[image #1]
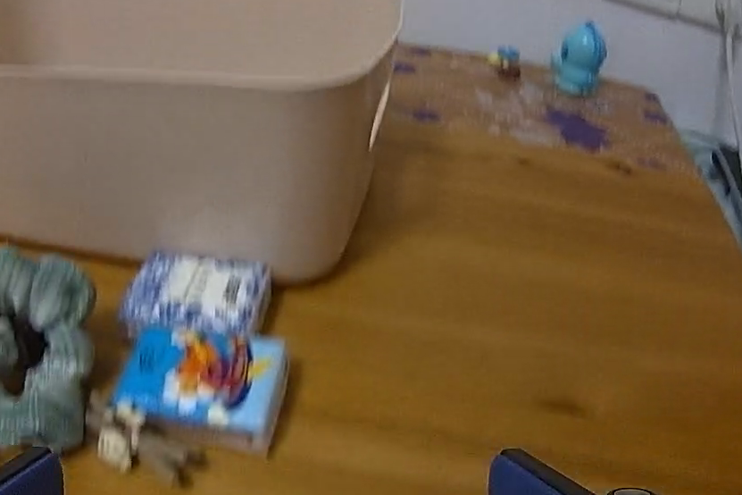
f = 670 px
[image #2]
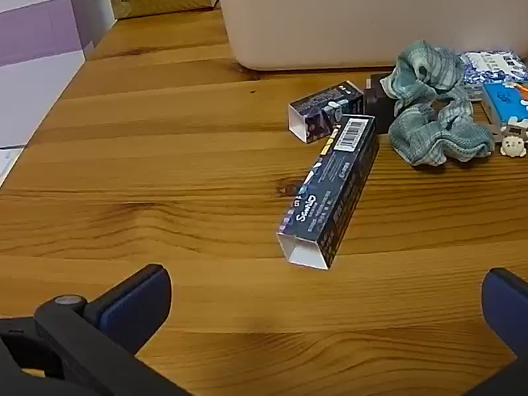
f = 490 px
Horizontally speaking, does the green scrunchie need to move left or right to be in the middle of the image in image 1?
right
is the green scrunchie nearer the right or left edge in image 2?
right
